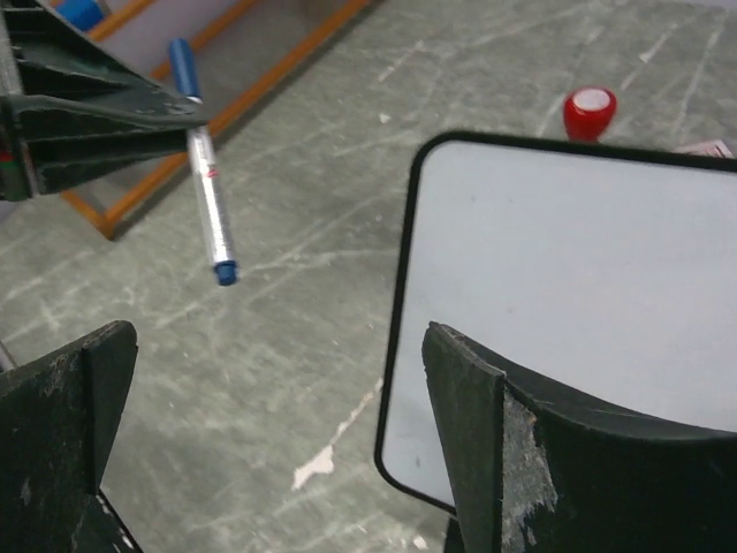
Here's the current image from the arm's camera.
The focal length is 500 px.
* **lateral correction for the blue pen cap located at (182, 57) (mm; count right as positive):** -54
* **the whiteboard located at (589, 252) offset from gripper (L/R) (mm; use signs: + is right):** 127
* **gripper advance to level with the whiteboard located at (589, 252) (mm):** 59
